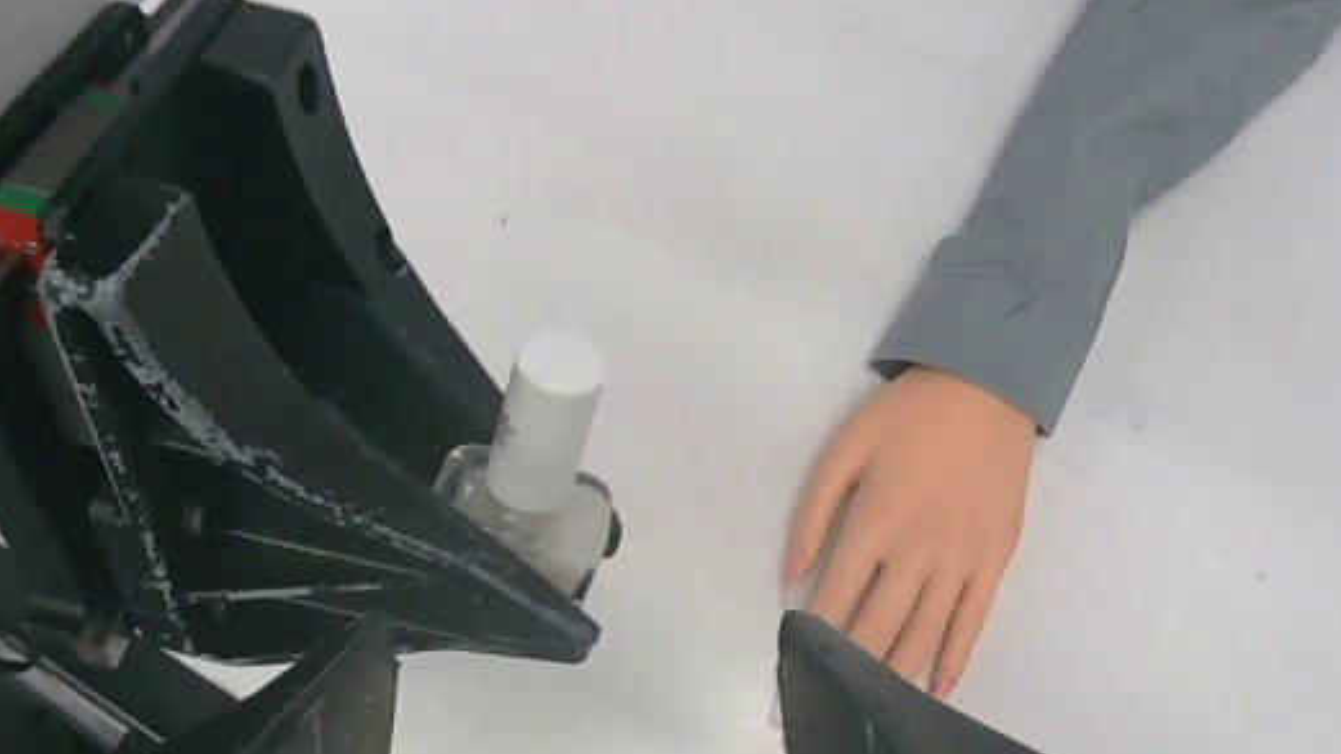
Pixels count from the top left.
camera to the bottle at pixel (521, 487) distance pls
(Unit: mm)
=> 177 millimeters
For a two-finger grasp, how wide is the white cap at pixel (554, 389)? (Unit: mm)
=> 14 millimeters
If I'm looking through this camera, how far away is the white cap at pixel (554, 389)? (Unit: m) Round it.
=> 0.16 meters
